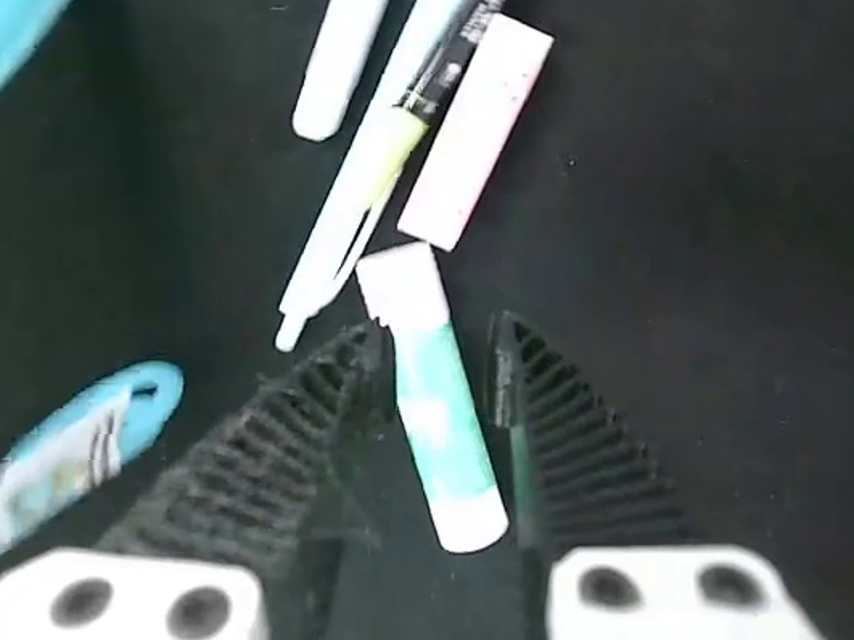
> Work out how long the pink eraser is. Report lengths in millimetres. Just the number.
61
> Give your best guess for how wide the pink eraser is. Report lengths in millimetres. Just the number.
17
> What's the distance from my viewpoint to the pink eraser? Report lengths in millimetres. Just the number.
188
